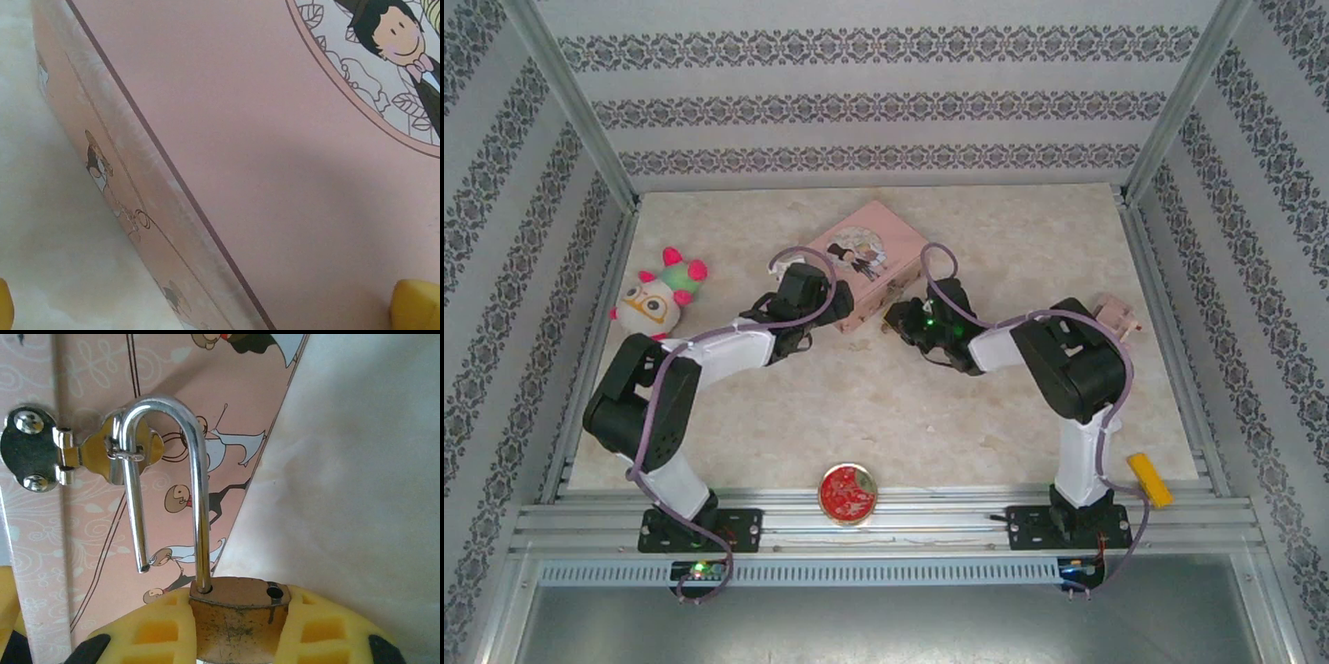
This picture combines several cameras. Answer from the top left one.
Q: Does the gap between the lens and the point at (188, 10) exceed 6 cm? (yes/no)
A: yes
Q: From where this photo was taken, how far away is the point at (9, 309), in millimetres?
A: 93 mm
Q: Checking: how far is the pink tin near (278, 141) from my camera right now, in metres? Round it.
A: 0.10 m
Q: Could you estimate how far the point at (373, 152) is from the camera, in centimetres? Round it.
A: 11 cm
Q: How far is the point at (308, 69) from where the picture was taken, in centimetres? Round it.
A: 11 cm
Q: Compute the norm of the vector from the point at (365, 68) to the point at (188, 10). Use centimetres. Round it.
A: 6 cm
